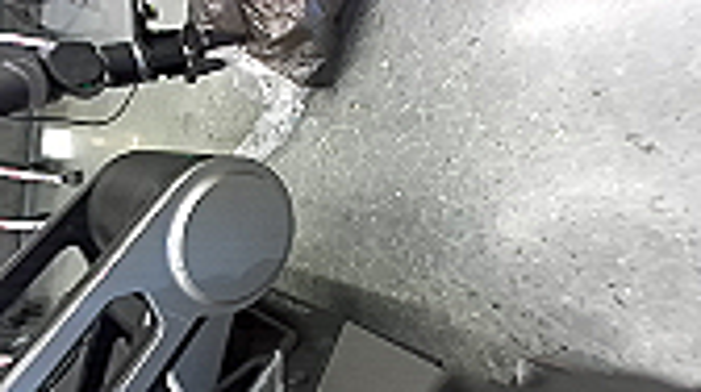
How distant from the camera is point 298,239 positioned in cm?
64.8

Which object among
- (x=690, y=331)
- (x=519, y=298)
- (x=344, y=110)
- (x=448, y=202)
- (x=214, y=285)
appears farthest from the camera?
(x=344, y=110)

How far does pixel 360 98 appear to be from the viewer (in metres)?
0.578

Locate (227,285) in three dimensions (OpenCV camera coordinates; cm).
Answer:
(-9.6, 7.1, 29.5)

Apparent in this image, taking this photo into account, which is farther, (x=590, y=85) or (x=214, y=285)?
(x=590, y=85)

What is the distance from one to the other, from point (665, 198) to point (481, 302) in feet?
0.677

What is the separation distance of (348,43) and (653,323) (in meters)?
0.523

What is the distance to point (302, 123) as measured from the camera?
657 millimetres

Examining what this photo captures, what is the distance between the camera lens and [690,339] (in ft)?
1.066

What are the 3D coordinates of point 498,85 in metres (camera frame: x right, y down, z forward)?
(0.177, -0.131, 0.447)

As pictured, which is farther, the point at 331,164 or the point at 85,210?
the point at 331,164

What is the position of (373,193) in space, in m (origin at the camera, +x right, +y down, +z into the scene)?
(0.035, -0.003, 0.553)

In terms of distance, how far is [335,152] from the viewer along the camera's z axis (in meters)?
0.604

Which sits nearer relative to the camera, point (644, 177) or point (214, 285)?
point (214, 285)

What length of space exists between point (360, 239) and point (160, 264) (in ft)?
1.089

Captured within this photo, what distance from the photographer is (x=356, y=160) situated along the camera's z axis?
57.6cm

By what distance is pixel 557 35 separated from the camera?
0.410m

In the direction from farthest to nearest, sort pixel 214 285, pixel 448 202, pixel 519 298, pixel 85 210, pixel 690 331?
1. pixel 448 202
2. pixel 519 298
3. pixel 85 210
4. pixel 690 331
5. pixel 214 285

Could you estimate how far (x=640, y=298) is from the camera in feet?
1.144

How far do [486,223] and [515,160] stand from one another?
7.9 centimetres

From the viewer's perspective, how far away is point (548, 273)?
399mm

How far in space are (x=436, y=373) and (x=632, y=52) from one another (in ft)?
1.163

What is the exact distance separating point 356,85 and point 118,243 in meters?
0.421
